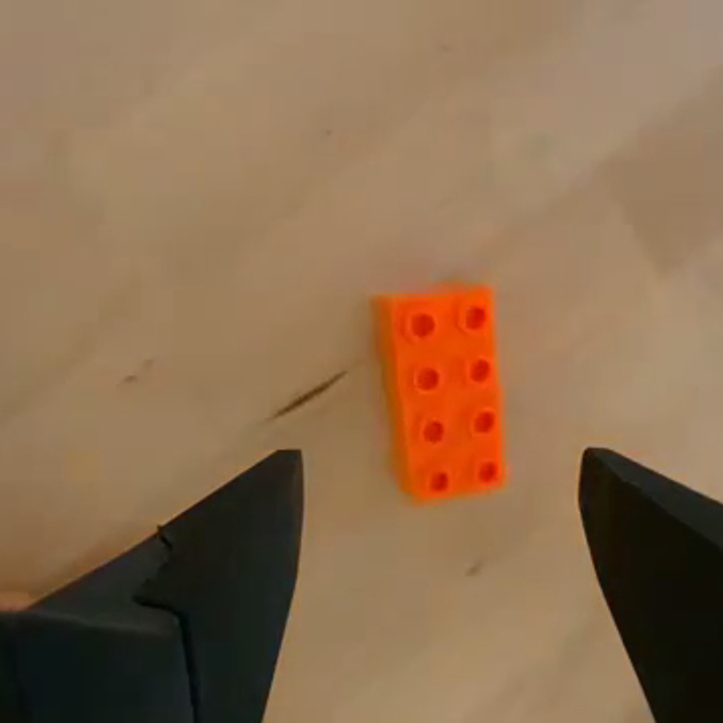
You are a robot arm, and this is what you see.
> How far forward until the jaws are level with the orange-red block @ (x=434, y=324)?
11.0cm
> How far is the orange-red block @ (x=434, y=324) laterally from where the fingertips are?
1.0cm to the right
